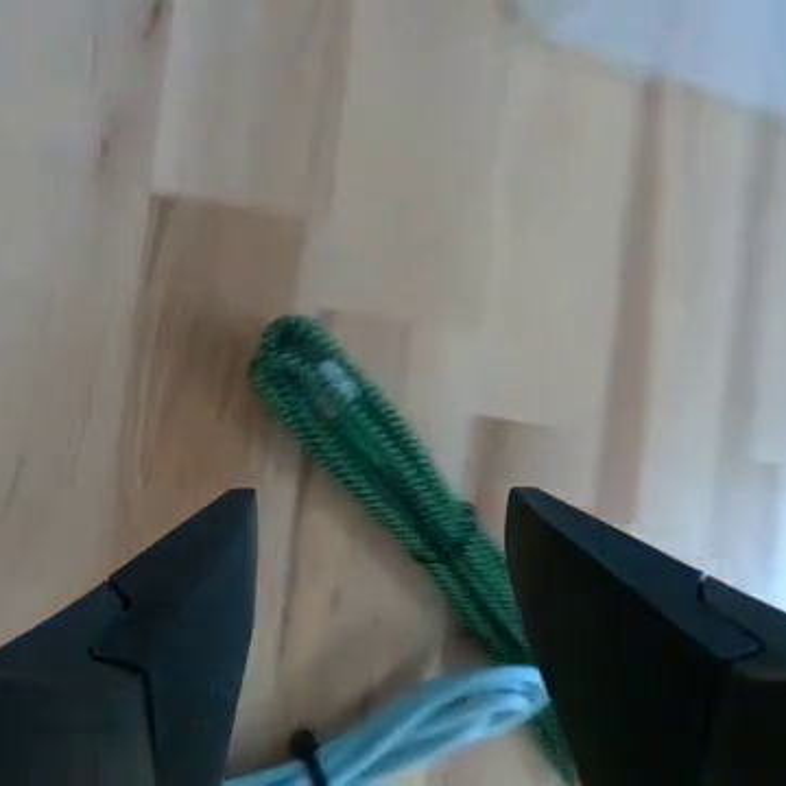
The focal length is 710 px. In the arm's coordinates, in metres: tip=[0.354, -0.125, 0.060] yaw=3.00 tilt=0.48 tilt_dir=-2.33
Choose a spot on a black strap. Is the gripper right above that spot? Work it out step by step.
Black strap: pixel (304, 743)
Going straight down, the gripper lands at: (290, 475)
Error right in the image ≈ 0.003 m
Error up in the image ≈ -0.065 m
Image right, in the arm's axes = (cos(yaw), sin(yaw)) = (cos(3.00), sin(3.00)) = (-0.990, 0.141)
Image up, in the arm's axes = (-sin(yaw), cos(yaw)) = (-0.141, -0.990)
Move = error right × image right + error up × image up = 0.003 × (-0.990, 0.141) + (-0.065) × (-0.141, -0.990) = (0.006, 0.065) m
Target = tip + move = (0.354, -0.125) + (0.006, 0.065) = (0.360, -0.060) m
Distance to move = √(0.006² + 0.065²) = 0.065 m
Lined up (within 0.02 m)? 0.065 ≥ 0.02, so no
